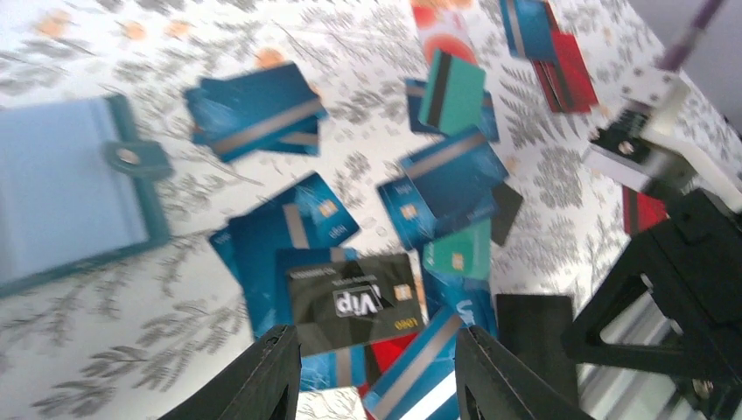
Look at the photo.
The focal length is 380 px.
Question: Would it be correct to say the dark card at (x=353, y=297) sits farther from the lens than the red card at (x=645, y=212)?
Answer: no

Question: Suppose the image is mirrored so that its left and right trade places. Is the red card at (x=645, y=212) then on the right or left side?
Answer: left

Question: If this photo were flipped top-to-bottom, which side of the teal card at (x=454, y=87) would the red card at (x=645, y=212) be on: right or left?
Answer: right

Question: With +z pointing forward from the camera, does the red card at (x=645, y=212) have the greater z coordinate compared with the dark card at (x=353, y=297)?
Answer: yes

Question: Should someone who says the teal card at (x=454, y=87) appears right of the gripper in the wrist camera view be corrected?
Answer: no

